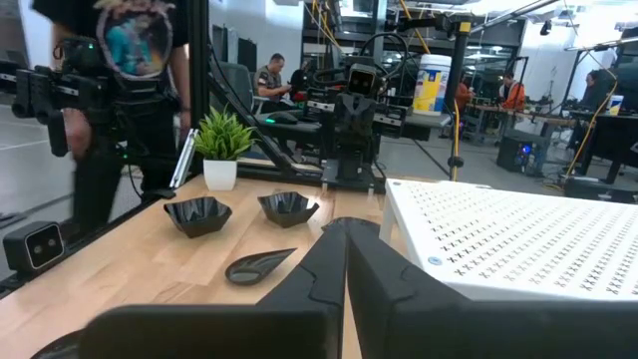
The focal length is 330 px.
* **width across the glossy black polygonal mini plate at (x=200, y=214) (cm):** 8.5
